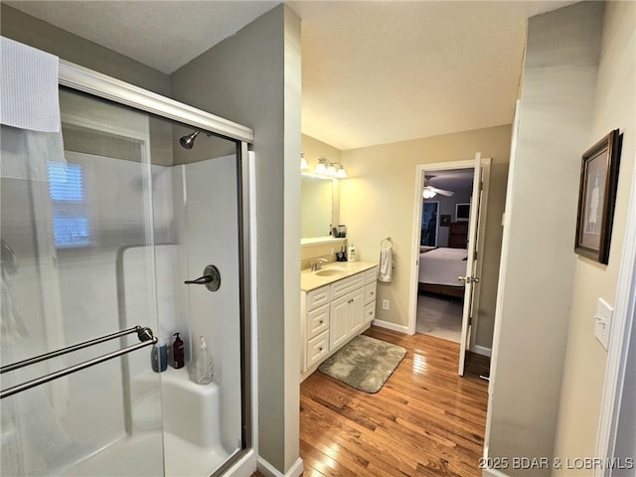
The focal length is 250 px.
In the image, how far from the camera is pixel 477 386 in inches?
84.7

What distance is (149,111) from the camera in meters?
0.96

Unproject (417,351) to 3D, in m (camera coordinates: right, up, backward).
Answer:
(1.08, -1.21, -2.68)

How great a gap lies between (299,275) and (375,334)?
7.07ft

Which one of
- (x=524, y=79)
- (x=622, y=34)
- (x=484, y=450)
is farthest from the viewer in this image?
(x=484, y=450)

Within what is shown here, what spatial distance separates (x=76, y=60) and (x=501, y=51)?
2374mm

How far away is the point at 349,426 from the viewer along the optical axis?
1.70m

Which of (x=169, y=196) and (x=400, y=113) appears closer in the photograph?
(x=169, y=196)

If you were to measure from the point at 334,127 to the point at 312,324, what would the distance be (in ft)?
6.46

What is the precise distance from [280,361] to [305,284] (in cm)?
92

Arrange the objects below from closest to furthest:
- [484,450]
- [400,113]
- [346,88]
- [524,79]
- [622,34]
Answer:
1. [622,34]
2. [524,79]
3. [484,450]
4. [346,88]
5. [400,113]

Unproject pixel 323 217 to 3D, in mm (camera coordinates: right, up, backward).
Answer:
(71, 278, -3242)

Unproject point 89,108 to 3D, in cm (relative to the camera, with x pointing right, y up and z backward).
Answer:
(-93, 53, -101)

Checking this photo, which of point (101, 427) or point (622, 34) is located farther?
point (101, 427)

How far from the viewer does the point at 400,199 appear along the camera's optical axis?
10.00 ft

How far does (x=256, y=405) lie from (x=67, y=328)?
1.09 meters

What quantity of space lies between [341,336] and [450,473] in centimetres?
130

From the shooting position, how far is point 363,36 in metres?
1.32

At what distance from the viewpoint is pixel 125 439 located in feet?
4.36

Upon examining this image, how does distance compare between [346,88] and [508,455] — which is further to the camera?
[346,88]

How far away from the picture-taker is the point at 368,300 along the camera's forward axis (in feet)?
9.95

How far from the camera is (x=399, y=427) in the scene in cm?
170

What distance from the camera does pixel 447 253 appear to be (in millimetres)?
4992
